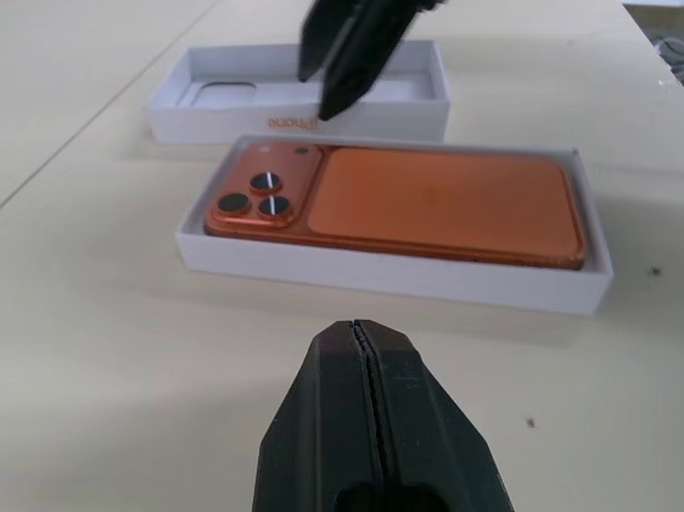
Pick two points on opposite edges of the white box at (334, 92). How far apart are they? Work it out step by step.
Real span ≈ 17.4 cm
Edges: (155, 92), (447, 92)
Span in pixels = 447 - 155 = 292 px
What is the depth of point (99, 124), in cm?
31.0
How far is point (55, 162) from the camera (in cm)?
28.0
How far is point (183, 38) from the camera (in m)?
0.415
